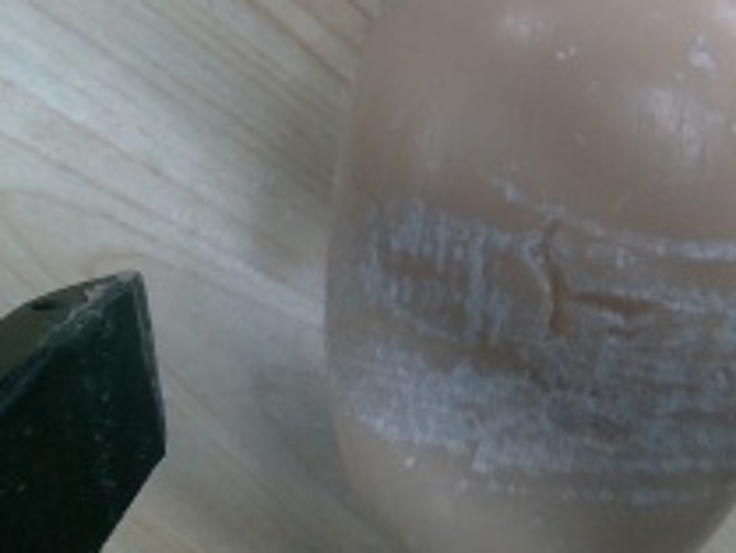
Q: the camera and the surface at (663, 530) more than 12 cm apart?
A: no
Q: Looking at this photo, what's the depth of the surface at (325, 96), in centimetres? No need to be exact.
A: Approximately 10 cm.
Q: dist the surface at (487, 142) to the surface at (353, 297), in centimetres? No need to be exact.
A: Just about 2 cm.
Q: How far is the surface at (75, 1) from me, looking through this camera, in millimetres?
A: Roughly 105 mm.
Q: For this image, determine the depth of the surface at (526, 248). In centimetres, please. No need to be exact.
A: It's about 7 cm away.
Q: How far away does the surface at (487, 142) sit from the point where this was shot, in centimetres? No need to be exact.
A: That's 7 cm.
